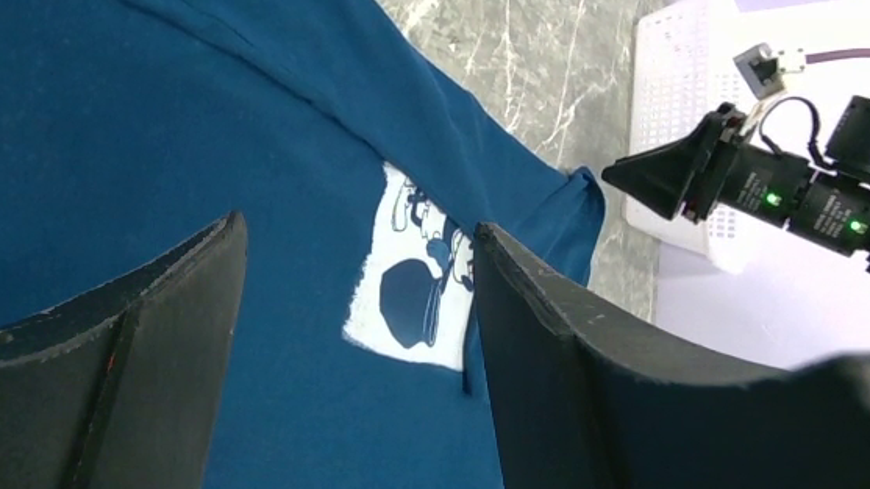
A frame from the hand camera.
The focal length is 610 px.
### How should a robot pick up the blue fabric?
Pinch it gently at an edge or corner and lift slowly so it doesn't bunch up or snag.

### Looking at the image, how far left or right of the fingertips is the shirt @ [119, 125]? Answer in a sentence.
The off-center distance of the shirt @ [119, 125] from the gripper centerline is 0.105 metres to the left.

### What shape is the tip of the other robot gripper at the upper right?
Tapered to a point

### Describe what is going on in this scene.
A wrist camera looks down past two dark gripper fingers at a large piece of blue fabric with a white printed patch, partly folded over. Another black robot gripper with small green lights reaches in from the right. A white plastic item with a grid of small holes sits near it, and a grey marbled surface shows beyond the fabric.

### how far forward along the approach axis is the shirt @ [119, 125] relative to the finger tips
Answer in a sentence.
The along-axis distance from the fingertips to the shirt @ [119, 125] works out to 0.090 metres.

